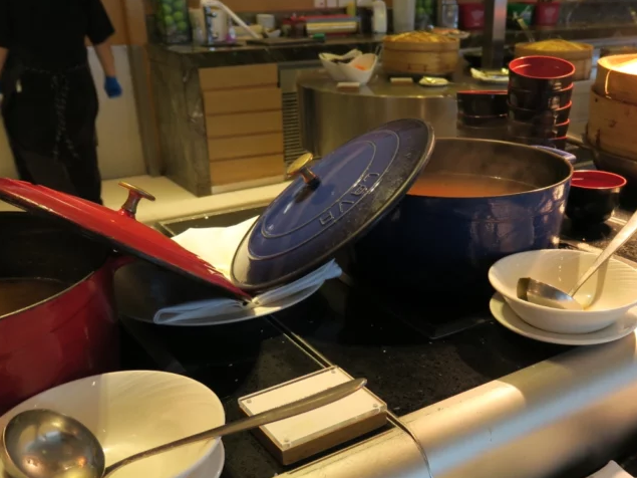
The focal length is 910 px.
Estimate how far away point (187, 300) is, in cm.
100.7
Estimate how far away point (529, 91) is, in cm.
132.0
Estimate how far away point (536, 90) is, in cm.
131.5
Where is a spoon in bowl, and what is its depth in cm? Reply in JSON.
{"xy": [80, 453], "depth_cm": 72.1}
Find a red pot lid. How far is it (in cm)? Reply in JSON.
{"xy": [104, 226], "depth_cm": 76.3}
